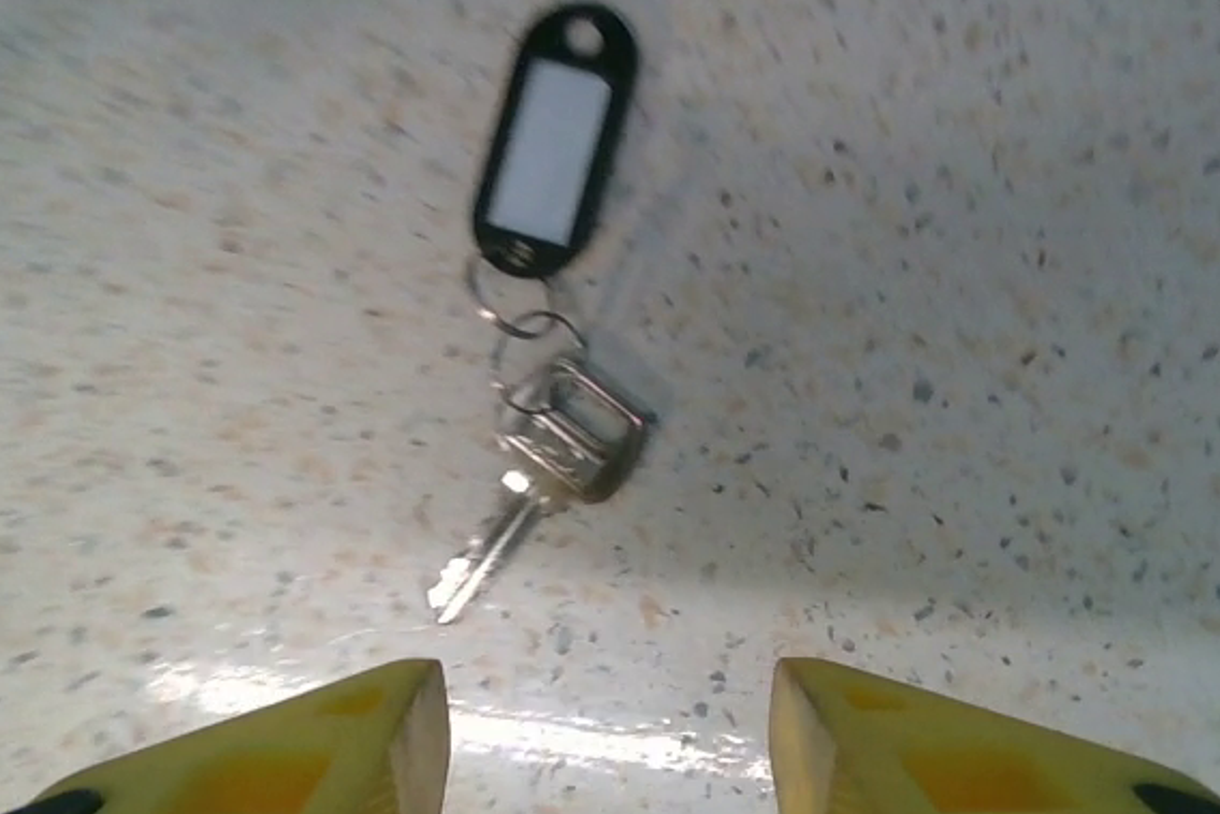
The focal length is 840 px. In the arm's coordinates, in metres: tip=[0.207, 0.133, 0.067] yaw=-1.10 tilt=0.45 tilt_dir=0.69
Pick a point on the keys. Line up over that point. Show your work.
Keys: pixel (546, 458)
Going straight down, the gripper lands at: (641, 579)
Offset right in the picture: about -0.017 m
Offset up in the picture: about 0.022 m
Picture right, in the arm's axes = (cos(yaw), sin(yaw)) = (cos(-1.10), sin(-1.10)) = (0.454, -0.891)
Picture up, in the arm's axes = (-sin(yaw), cos(yaw)) = (0.891, 0.454)
Move = offset right * picture right + offset up * picture up = -0.017 * (0.454, -0.891) + 0.022 * (0.891, 0.454) = (0.012, 0.025) m
Target = tip + move = (0.207, 0.133) + (0.012, 0.025) = (0.219, 0.158) m
Length of the move = sqrt(0.012^2 + 0.025^2) = 0.028 m
Lined up already (within 0.02 m)? 0.028 >= 0.02, so no
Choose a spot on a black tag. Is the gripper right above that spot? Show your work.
Black tag: pixel (550, 147)
Going straight down, the gripper lands at: (641, 579)
Offset right in the picture: about -0.015 m
Offset up in the picture: about 0.076 m
Picture right, in the arm's axes = (cos(yaw), sin(yaw)) = (cos(-1.10), sin(-1.10)) = (0.454, -0.891)
Picture up, in the arm's axes = (-sin(yaw), cos(yaw)) = (0.891, 0.454)
Move = offset right * picture right + offset up * picture up = -0.015 * (0.454, -0.891) + 0.076 * (0.891, 0.454) = (0.061, 0.048) m
Target = tip + move = (0.207, 0.133) + (0.061, 0.048) = (0.268, 0.181) m
Length of the move = sqrt(0.061^2 + 0.048^2) = 0.078 m
Lined up (within 0.02 m)? 0.078 >= 0.02, so no
